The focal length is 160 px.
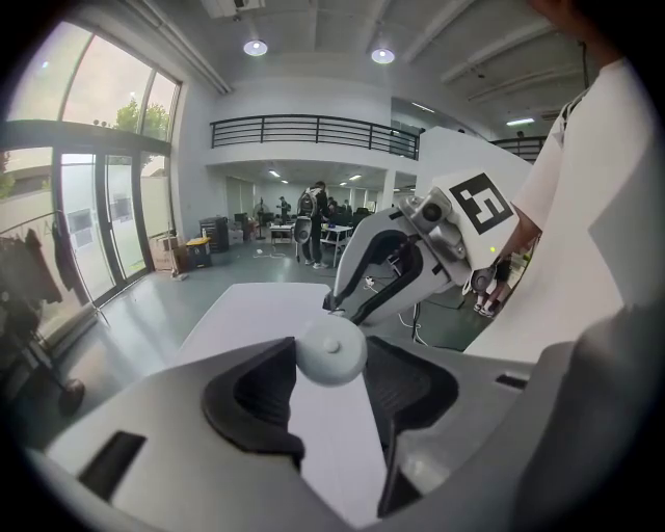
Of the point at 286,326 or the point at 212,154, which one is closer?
the point at 286,326

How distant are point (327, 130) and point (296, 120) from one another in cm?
101.0

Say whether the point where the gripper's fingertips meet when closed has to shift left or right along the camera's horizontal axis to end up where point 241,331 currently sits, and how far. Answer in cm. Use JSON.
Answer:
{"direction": "left", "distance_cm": 39.5}

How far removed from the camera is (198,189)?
11.629 feet

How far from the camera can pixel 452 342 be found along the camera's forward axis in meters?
1.41

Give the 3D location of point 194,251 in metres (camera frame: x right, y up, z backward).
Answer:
(-2.866, 0.206, -2.661)

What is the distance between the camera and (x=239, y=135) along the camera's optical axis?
11.887ft

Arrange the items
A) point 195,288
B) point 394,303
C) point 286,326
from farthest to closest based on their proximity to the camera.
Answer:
point 195,288 → point 286,326 → point 394,303

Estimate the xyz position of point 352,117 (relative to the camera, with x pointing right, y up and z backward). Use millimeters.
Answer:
(662, 4498, -3827)

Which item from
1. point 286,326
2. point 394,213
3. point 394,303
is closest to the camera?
point 394,303

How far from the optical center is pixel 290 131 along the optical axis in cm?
379.8

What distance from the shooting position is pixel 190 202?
10.792ft

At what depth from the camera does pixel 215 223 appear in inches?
139.68

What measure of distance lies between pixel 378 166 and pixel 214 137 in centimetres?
539.5

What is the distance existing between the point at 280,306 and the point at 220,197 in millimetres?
6089

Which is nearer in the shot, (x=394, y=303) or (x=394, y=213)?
(x=394, y=303)

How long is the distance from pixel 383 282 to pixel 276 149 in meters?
4.67

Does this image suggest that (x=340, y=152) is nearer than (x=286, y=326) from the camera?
No

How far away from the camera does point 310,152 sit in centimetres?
405.4

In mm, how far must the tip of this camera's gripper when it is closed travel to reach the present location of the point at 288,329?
617

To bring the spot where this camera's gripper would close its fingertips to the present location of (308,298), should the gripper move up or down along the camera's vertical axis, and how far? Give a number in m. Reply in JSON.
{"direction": "down", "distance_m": 0.159}

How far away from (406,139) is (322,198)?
4.24m

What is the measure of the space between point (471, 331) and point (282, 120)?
21.341 feet

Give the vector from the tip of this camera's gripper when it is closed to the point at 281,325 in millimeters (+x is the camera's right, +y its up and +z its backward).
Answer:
(-235, -235, -546)

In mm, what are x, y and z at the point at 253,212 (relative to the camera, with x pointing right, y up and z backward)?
(-3454, 2174, -6291)

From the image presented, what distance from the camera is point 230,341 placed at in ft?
1.73

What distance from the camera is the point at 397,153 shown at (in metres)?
4.35
